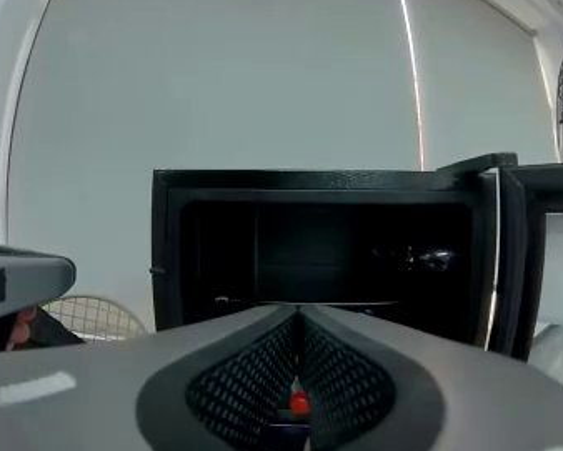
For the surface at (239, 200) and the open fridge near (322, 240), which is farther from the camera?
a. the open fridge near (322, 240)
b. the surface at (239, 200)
a
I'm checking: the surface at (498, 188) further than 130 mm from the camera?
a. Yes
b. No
a
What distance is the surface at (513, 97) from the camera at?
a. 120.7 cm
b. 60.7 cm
a
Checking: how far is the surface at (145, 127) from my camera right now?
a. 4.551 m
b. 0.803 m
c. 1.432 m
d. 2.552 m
b
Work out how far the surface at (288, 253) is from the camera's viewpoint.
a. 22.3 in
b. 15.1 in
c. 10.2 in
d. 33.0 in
a
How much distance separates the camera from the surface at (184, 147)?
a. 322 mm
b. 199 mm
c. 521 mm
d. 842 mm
d
